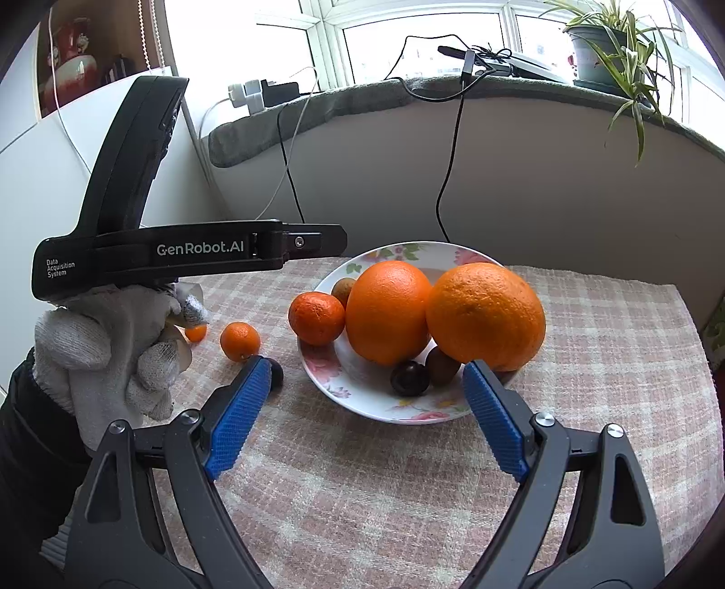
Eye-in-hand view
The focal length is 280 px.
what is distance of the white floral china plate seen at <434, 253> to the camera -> About 0.260 metres
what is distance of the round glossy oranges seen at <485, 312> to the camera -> About 0.122 metres
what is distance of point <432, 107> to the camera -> About 0.297 metres
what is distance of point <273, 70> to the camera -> About 0.659 metres
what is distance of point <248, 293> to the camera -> About 0.318 metres
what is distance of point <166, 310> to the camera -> About 0.097 metres
